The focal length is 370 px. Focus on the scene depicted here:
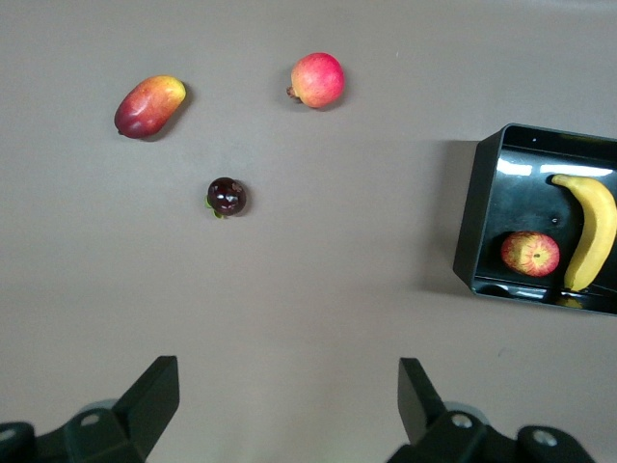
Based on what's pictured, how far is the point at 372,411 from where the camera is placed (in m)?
0.663

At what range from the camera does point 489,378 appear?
2.133 feet

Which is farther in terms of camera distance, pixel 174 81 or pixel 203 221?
pixel 203 221

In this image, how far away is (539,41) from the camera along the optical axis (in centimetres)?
58.3

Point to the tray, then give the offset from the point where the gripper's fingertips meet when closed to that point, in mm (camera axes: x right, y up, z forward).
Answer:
(469, 228), offset (255, 74, 411)

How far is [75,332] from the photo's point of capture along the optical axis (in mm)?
658

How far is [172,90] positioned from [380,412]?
638mm

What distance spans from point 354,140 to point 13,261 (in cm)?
62.1

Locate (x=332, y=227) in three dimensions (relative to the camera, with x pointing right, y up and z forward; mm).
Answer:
(34, 14, 623)

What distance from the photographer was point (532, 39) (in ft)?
1.911

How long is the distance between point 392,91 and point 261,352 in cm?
49.0

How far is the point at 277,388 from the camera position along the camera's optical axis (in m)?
0.661

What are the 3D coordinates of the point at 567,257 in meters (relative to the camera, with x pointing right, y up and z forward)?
(0.431, -0.036, 0.624)

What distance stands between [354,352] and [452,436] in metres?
0.573

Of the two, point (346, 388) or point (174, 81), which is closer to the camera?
point (174, 81)

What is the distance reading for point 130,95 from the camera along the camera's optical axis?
55.8cm

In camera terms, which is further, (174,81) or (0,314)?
(0,314)

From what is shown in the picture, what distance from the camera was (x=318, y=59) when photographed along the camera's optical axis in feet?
1.736
